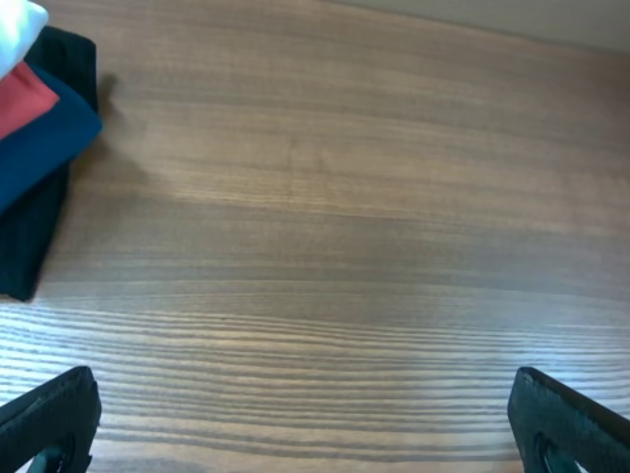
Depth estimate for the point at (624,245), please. 53.5 cm
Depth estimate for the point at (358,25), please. 63.2 cm
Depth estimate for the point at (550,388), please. 8.2 cm
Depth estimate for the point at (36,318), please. 34.8 cm
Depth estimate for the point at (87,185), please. 41.5 cm
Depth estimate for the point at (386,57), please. 61.0 cm
